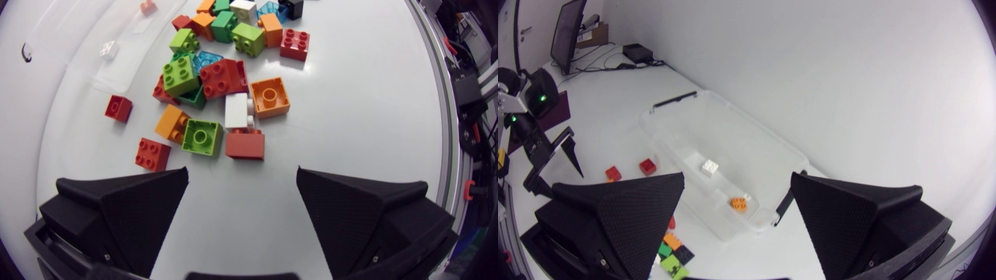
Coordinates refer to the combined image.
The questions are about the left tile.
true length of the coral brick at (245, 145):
3.1 centimetres
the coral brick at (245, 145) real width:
2.1 centimetres
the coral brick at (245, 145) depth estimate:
14.2 centimetres
